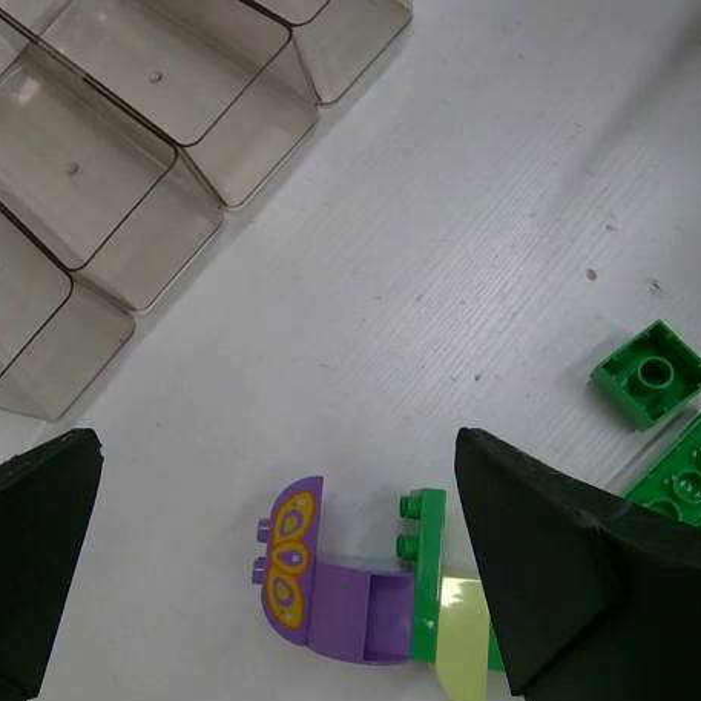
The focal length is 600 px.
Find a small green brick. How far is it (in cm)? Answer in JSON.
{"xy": [419, 551], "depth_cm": 22.8}
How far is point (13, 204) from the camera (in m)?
0.378
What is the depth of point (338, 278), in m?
0.308
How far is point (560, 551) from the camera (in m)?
0.092
